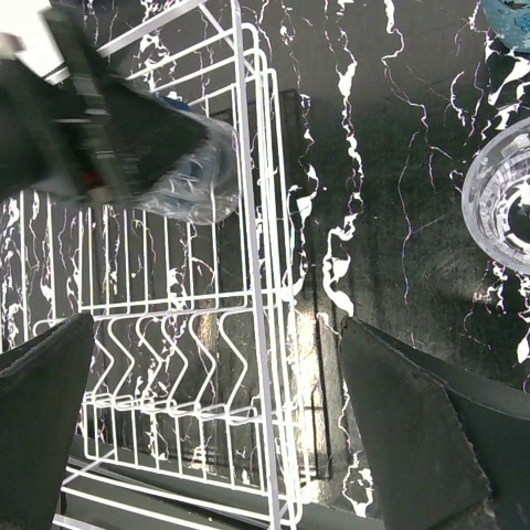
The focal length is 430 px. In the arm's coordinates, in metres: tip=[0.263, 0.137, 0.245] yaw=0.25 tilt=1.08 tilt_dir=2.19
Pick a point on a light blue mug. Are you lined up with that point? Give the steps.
Light blue mug: pixel (527, 24)
Going straight down, the gripper lands at: (381, 315)
Error right in the image ≈ 0.104 m
Error up in the image ≈ 0.164 m
Image right, in the arm's axes = (cos(yaw), sin(yaw)) = (cos(0.25), sin(0.25)) = (0.969, 0.247)
Image up, in the arm's axes = (-sin(yaw), cos(yaw)) = (-0.247, 0.969)
Move = error right × image right + error up × image up = 0.104 × (0.969, 0.247) + 0.164 × (-0.247, 0.969) = (0.060, 0.185) m
Goal = tip + move = (0.263, 0.137) + (0.060, 0.185) = (0.323, 0.322) m
Distance to move = √(0.060² + 0.185²) = 0.194 m
Lined up (within 0.02 m)? 0.194 ≥ 0.02, so no
